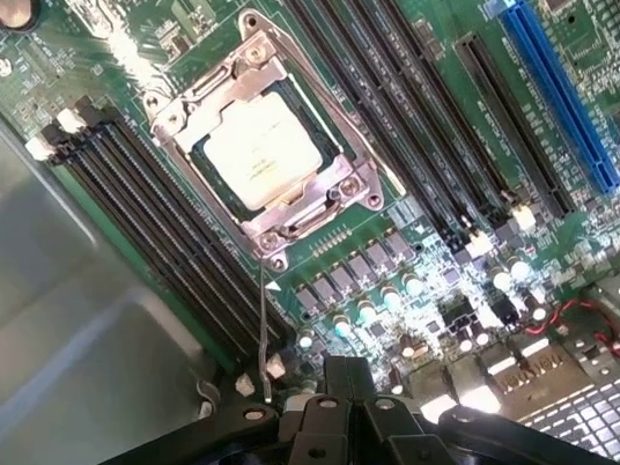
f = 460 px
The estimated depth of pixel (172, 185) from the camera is 212 mm.
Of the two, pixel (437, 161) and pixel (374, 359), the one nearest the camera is pixel (437, 161).
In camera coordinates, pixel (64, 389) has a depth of 162 mm.
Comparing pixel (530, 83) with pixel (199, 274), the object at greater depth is pixel (199, 274).
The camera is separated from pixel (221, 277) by 226 mm.
